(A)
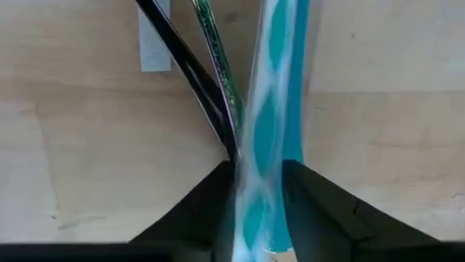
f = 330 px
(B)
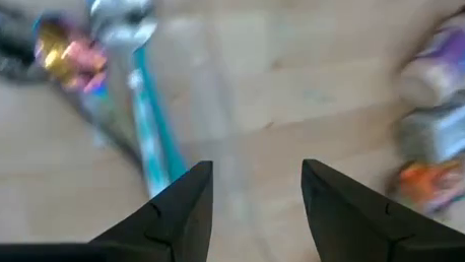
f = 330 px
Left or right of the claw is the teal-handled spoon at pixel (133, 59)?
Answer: left
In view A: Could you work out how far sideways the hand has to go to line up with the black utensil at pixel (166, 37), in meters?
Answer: 0.027 to the left
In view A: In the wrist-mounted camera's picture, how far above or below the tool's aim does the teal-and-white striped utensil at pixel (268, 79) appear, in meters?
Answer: 0.031 up
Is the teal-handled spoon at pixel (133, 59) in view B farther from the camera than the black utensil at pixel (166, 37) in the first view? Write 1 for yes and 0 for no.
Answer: 1
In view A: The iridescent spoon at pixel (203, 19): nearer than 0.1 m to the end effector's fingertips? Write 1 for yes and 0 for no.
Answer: 1
